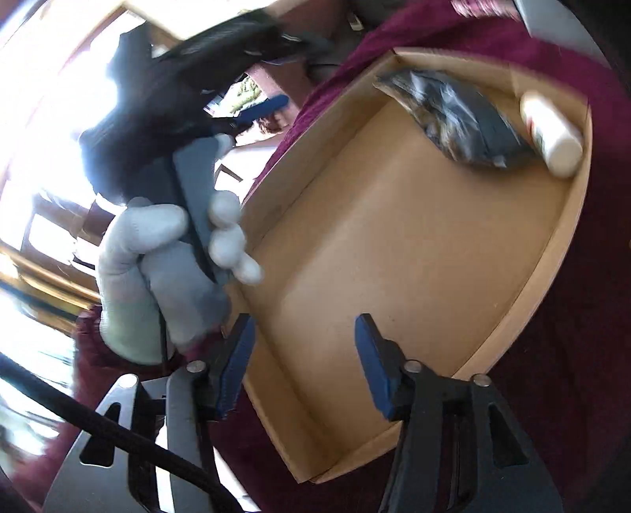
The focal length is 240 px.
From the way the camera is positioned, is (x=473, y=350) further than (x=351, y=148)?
No

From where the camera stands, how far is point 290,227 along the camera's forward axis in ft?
0.713

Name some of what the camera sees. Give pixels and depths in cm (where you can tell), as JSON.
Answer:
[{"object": "open cardboard box", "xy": [394, 244], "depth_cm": 14.8}, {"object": "black plastic bag", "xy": [453, 118], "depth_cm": 11.6}, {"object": "white bottle", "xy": [552, 134]}]

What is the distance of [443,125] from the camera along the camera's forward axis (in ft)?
0.409

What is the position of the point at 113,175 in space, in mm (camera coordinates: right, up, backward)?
(-91, 40, -85)

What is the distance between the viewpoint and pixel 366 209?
172mm

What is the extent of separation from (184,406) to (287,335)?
4.74 inches

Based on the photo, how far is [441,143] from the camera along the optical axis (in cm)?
13.2

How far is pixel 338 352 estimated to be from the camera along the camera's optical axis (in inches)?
5.69

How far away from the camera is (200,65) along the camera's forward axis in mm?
86

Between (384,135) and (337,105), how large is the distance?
5.2 cm

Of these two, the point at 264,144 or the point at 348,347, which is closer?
the point at 348,347

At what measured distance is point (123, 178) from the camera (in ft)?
0.289

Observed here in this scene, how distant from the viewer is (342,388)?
13.3 cm

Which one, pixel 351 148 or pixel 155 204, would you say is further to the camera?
pixel 351 148

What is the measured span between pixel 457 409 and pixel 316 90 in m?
0.356

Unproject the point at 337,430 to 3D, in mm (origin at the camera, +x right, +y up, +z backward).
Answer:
(21, -106, -122)
